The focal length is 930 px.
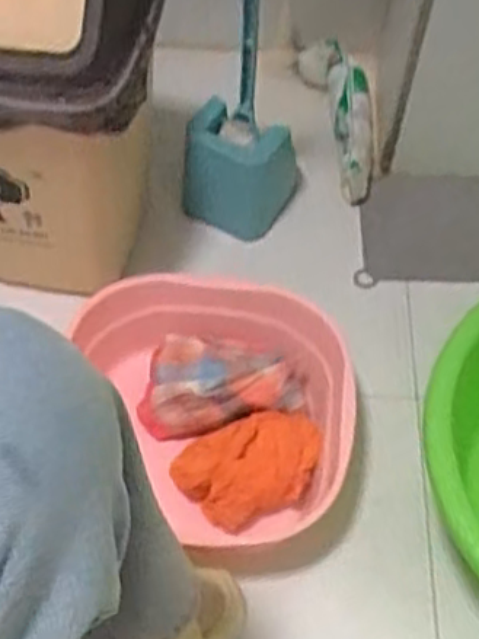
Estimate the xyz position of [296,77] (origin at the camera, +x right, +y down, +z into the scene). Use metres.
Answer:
(0.070, -0.302, 1.201)

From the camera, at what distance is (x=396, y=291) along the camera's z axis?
101.4 centimetres

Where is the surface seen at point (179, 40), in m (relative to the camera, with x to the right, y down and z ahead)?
(-0.071, -0.328, 1.120)

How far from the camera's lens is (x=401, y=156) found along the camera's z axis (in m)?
1.12

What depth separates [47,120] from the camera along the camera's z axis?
764mm

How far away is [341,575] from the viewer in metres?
0.82

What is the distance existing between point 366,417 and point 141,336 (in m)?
0.23

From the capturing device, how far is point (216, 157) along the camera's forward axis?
3.275ft

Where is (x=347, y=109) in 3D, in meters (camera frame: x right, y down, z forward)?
(0.125, -0.244, 1.121)

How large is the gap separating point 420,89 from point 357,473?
441mm

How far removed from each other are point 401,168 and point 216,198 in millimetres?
245

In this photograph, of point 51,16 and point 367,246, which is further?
point 367,246

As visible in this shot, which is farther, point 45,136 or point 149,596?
point 45,136

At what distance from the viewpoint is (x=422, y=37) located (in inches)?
38.84

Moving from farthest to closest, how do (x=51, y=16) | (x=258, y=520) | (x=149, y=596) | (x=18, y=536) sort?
(x=258, y=520) > (x=51, y=16) > (x=149, y=596) > (x=18, y=536)

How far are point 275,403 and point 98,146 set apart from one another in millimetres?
277

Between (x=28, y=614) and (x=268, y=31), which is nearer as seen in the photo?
(x=28, y=614)

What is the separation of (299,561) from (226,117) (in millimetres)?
470

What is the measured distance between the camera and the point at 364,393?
0.91 m

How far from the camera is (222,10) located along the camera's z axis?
114.8 centimetres

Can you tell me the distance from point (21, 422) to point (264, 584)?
1.698 feet

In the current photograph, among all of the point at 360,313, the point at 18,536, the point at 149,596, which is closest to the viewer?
the point at 18,536

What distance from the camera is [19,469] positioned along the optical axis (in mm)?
328
